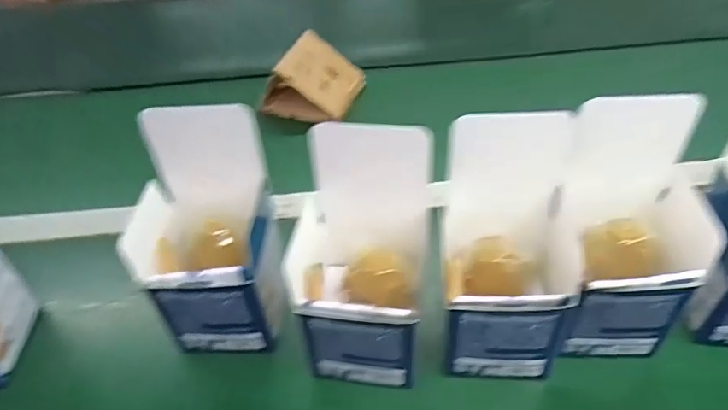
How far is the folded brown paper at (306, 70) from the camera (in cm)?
65.5
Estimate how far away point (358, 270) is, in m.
0.319
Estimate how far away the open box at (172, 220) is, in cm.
38.6
